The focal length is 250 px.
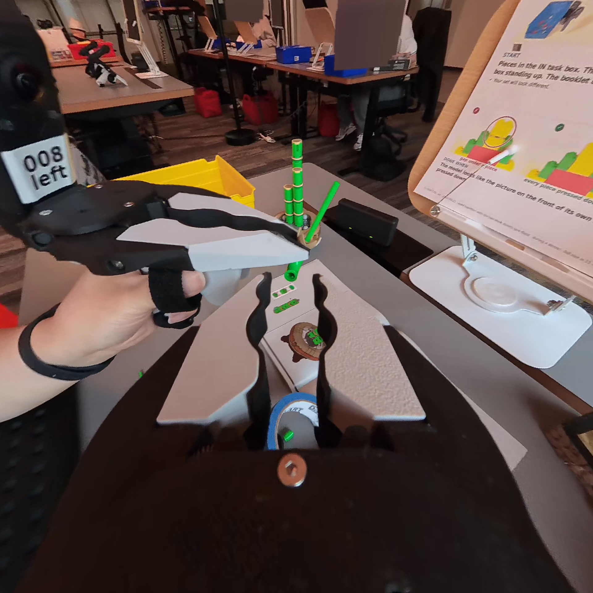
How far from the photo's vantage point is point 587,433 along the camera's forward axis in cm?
23.6

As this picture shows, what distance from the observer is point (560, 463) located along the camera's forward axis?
0.849 ft

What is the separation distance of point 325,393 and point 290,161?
2897 mm

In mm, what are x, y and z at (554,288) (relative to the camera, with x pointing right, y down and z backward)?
(588, -19, -567)

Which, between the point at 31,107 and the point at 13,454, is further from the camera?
the point at 13,454

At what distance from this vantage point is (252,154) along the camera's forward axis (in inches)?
109.11

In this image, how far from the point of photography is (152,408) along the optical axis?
6.6 centimetres

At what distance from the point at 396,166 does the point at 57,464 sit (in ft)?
9.008

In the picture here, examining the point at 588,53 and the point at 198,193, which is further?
the point at 588,53

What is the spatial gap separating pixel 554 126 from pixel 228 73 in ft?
10.592

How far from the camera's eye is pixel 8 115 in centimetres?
11.6

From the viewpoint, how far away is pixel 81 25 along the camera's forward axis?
424.3cm

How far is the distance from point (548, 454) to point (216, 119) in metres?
4.667

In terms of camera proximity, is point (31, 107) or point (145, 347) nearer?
point (31, 107)

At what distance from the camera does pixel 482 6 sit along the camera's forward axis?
4772mm

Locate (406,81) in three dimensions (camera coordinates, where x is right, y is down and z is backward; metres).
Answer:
(0.952, -1.864, -2.152)

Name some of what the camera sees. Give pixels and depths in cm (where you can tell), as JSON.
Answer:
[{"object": "instruction stand", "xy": [513, 135], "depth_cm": 27.1}, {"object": "yellow bin", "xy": [205, 174], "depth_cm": 59.9}, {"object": "open booklet", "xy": [304, 324], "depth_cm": 38.2}, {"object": "stalk", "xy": [321, 210], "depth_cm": 16.3}, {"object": "blue tape roll", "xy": [288, 414]}, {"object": "black box", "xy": [366, 221], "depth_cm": 49.9}]

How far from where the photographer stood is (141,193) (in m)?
0.165
